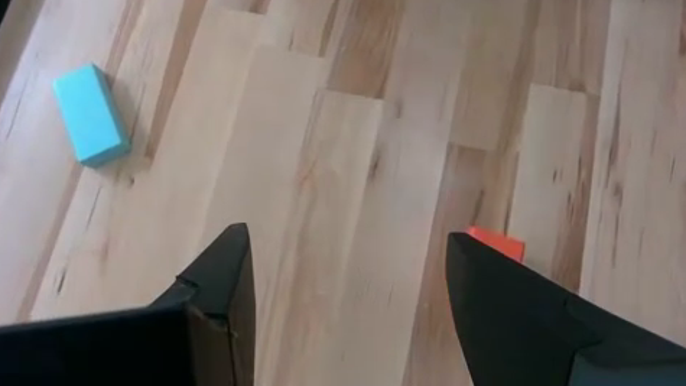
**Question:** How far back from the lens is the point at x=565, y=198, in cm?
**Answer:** Approximately 27.0 cm.

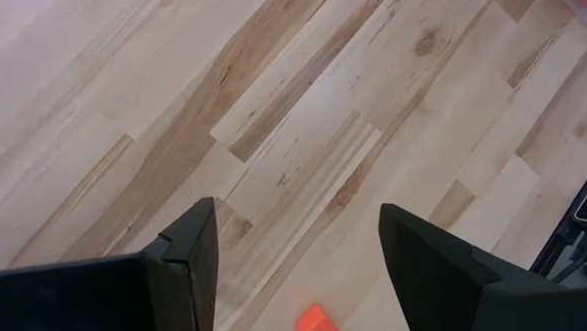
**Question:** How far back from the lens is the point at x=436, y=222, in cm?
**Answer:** Approximately 33.7 cm.

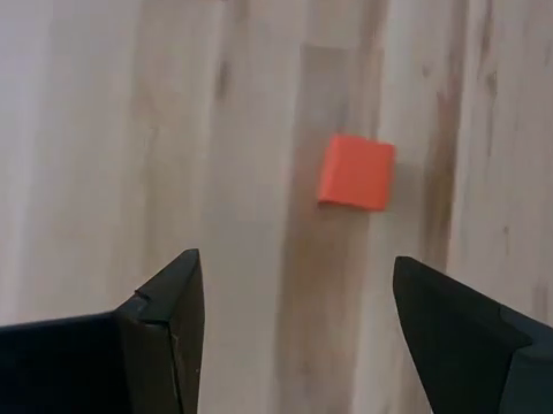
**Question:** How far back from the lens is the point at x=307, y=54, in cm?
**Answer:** Approximately 19.3 cm.

